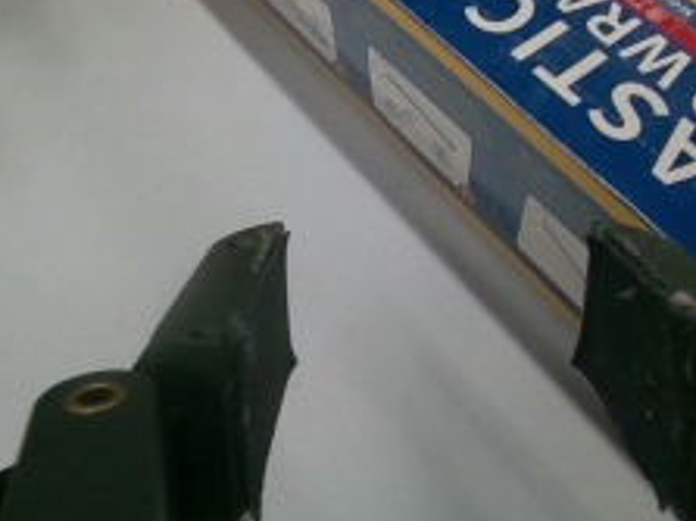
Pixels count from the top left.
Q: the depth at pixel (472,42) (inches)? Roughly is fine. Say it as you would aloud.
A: Five inches
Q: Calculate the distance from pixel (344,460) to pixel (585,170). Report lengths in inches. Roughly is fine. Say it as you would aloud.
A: Three inches
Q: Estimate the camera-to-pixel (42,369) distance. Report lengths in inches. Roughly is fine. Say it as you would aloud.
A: Seven inches
